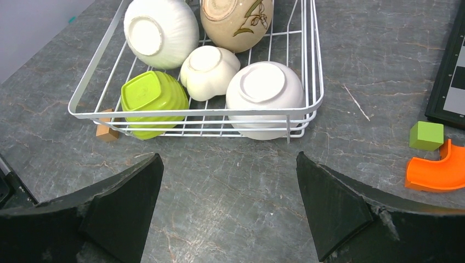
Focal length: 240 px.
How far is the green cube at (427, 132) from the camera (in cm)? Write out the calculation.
Actual span ≈ 3.3 cm
Edge pixels: (425, 150), (429, 122)
Span in the image = √((429 − 425)² + (150 − 122)²) = 28 px
Depth = focal length × actual span ÷ span in the image = 240 × 3.3 ÷ 28 = 28.3 cm
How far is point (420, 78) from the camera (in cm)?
32.6
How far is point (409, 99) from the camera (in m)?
0.32
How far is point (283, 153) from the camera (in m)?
0.32
